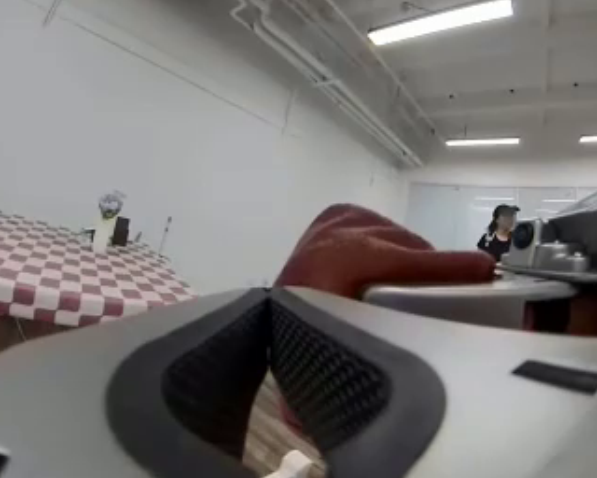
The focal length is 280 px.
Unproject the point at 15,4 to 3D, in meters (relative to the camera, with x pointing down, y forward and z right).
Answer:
(-1.350, 0.825, -1.803)

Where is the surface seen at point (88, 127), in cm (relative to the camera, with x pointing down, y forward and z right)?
(-68.4, 149.6, -143.7)

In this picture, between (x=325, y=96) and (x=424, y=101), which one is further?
(x=424, y=101)

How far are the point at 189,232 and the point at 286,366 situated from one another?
2.432 m

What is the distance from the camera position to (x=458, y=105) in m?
4.093

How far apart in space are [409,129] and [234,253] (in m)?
4.259

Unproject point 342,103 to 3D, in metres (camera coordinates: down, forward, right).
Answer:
(-1.747, 3.421, 0.623)

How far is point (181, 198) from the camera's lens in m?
2.223

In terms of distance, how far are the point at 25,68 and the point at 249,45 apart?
2.060 meters

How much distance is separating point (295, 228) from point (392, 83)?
8.810ft

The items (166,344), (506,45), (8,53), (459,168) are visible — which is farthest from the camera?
(459,168)

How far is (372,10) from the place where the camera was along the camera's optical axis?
2.371 metres

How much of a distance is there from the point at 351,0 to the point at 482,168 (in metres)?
4.254

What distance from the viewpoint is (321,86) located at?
2985 mm

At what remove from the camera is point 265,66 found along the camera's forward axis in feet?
8.509

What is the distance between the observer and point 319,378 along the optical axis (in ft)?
0.299

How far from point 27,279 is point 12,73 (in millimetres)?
1519

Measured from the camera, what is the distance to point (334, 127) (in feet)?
12.453

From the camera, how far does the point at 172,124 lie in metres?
1.984

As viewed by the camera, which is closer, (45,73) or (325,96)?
(45,73)

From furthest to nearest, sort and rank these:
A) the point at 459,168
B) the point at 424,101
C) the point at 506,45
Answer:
the point at 459,168 → the point at 424,101 → the point at 506,45

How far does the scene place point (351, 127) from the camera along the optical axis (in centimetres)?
413.2

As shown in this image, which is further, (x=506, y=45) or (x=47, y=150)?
(x=506, y=45)
